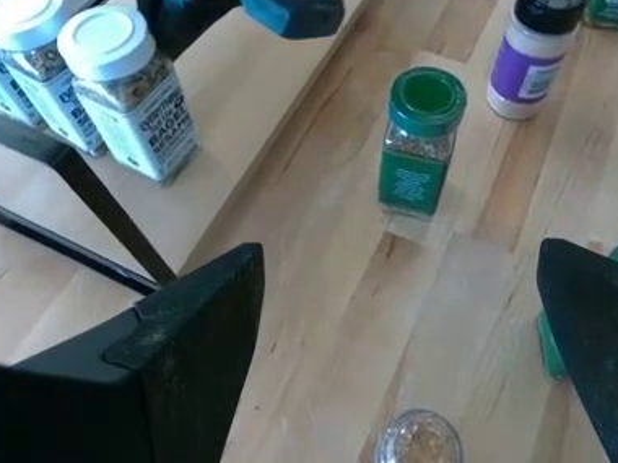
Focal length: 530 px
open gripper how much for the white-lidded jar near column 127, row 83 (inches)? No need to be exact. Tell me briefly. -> roughly 2 inches
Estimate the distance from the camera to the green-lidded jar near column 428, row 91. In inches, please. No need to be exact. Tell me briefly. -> Around 12 inches.
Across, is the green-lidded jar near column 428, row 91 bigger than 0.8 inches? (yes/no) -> Yes
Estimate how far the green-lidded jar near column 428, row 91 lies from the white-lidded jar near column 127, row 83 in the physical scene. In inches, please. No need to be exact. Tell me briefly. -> It's about 6 inches.
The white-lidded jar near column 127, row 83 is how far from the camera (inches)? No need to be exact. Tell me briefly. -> Estimated at 10 inches.
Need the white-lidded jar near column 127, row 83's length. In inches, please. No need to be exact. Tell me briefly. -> 4 inches, roughly.
